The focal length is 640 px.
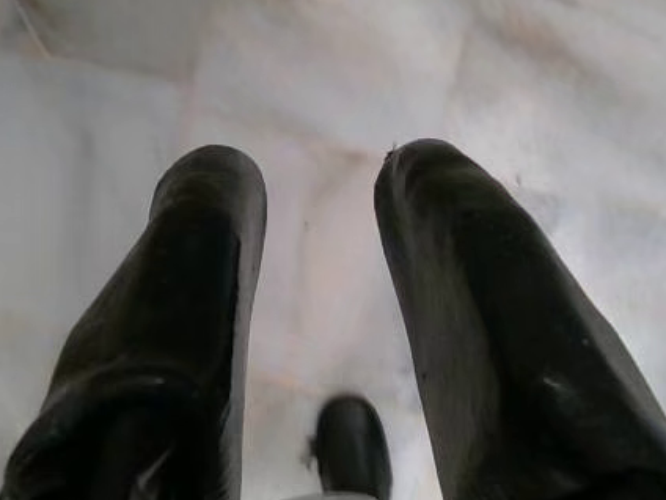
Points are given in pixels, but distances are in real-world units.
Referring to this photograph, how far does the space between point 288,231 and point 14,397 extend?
33.0 centimetres

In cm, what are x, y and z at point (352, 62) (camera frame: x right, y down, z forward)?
(1.9, -18.8, 62.7)

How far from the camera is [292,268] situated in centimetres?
62.2

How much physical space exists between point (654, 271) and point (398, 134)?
277 millimetres

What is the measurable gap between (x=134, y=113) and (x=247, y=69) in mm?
127

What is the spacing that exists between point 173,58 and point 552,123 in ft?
1.275

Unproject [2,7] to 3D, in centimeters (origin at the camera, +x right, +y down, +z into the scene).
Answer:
(-38.3, -28.1, 71.1)

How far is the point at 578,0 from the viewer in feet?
2.033

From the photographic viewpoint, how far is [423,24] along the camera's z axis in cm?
62.6

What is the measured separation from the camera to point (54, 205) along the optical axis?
642 millimetres

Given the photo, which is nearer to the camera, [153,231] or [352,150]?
[153,231]

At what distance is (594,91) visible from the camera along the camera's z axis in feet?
2.016

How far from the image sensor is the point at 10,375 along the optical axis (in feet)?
2.083

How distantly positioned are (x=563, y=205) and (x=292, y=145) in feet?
0.886

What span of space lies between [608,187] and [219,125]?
38.8cm

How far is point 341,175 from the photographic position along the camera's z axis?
0.622 m

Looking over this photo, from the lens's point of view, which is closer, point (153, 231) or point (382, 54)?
point (153, 231)

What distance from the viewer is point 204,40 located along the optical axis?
25.36 inches

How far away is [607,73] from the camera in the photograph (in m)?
0.615

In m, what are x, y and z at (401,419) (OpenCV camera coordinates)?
(0.066, 0.163, 0.607)

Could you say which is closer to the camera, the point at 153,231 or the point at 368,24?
the point at 153,231
